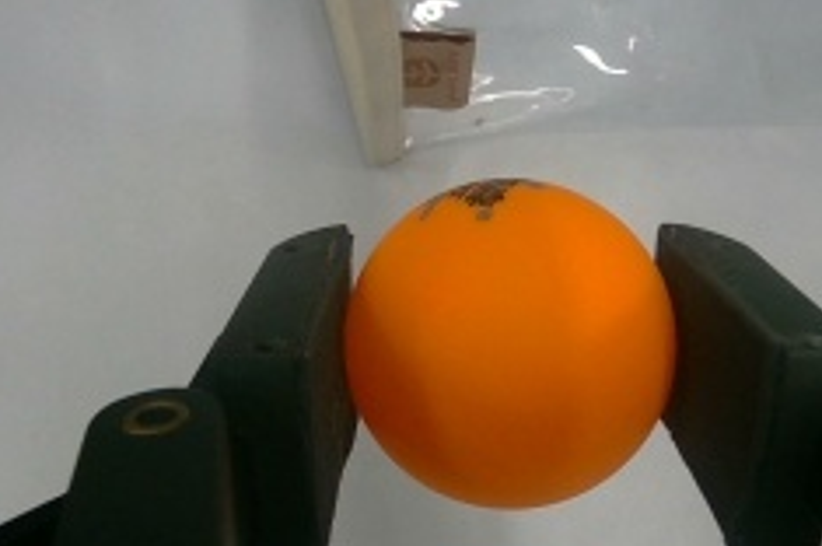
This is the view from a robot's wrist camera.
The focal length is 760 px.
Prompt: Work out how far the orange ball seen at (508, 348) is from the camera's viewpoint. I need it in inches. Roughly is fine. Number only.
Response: 3

